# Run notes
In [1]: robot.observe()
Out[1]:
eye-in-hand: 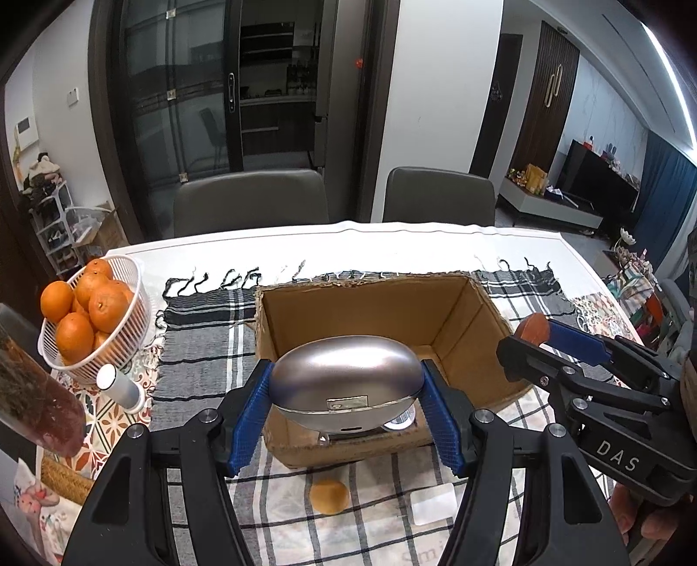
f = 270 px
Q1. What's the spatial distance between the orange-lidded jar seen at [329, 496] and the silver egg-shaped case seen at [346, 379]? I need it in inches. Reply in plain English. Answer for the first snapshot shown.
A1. It's about 8.2 inches.

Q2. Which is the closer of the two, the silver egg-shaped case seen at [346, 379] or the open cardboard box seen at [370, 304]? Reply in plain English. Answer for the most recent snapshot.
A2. The silver egg-shaped case sits closer.

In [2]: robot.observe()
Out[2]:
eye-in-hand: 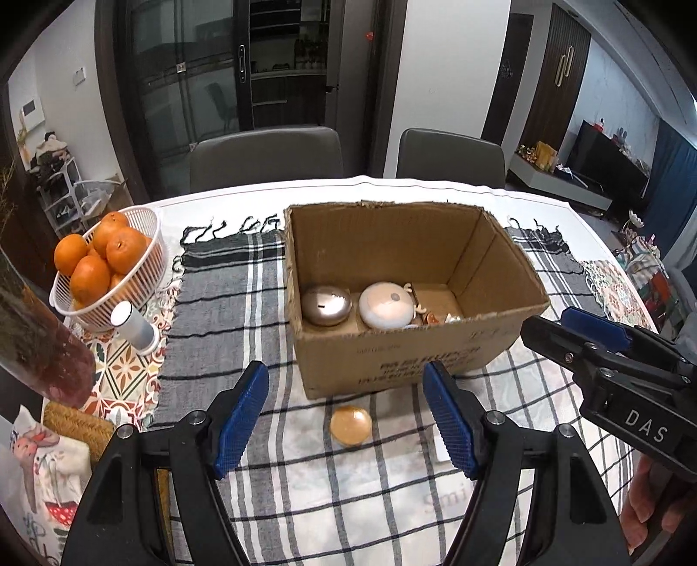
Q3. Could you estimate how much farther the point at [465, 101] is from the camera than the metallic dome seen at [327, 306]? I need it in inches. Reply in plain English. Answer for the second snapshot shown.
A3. The point at [465, 101] is farther by 29.9 inches.

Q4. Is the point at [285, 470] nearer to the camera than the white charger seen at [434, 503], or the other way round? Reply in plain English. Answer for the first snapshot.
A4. Looks like the white charger seen at [434, 503].

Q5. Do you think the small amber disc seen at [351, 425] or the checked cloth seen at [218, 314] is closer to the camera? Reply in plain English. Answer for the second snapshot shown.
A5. the small amber disc

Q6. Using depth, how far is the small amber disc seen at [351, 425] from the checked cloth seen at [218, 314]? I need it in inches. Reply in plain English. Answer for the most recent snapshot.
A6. Approximately 9.1 inches.

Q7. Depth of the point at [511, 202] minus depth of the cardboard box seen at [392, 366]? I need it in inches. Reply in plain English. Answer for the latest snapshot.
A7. That's about 15.1 inches.

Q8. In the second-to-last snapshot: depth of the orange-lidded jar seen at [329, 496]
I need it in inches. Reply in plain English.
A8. Around 8.3 inches.

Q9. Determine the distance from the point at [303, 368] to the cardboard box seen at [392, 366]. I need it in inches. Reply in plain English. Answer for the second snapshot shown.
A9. About 3.0 inches.

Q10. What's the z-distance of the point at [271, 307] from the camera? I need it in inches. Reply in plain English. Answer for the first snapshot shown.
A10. Estimated at 10.1 inches.

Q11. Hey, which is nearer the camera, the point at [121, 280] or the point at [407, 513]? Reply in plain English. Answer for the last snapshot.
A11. The nearer one is the point at [407, 513].

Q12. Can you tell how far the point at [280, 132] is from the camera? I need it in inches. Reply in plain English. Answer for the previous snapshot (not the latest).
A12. I'd say 104.1 inches.

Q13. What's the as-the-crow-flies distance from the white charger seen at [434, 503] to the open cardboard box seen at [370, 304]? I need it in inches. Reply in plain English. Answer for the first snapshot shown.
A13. 9.4 inches or so.

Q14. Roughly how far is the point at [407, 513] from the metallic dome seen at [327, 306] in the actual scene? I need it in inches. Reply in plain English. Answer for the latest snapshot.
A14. About 10.1 inches.

